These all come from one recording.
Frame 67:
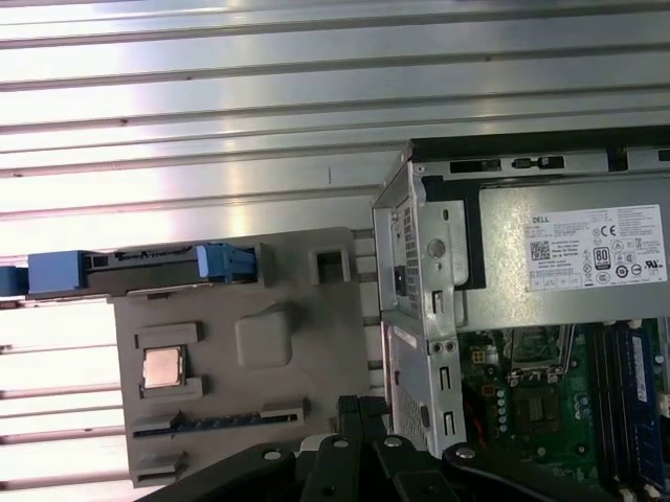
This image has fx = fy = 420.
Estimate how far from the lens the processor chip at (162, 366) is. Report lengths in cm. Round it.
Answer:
36
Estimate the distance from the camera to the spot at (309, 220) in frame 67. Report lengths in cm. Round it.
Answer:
38
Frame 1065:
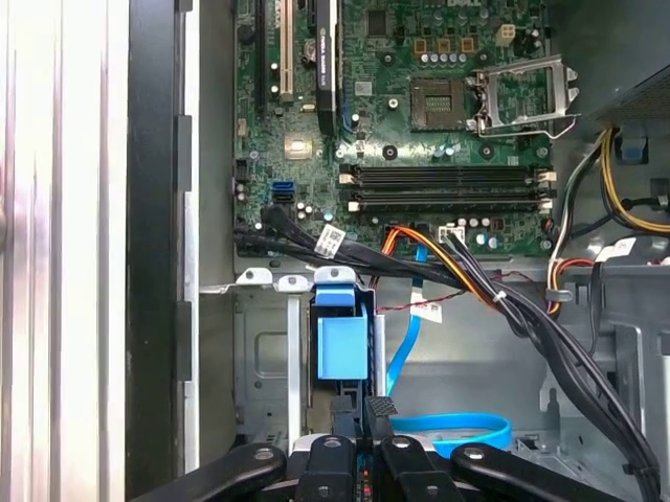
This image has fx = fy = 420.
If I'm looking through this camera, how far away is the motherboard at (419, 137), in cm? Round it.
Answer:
32
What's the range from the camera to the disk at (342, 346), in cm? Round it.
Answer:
17
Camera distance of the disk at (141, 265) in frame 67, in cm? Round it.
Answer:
22
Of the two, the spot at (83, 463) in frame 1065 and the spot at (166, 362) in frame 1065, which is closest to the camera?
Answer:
spot at (166, 362) in frame 1065
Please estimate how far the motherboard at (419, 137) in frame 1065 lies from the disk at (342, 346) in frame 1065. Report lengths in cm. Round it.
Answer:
21
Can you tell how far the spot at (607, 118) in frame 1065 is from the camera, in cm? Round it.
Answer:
29
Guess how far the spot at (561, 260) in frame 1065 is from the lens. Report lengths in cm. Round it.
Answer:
30
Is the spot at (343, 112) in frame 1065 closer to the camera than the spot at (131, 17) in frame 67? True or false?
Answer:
True.
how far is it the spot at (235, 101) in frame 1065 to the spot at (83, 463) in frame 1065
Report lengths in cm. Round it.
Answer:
31
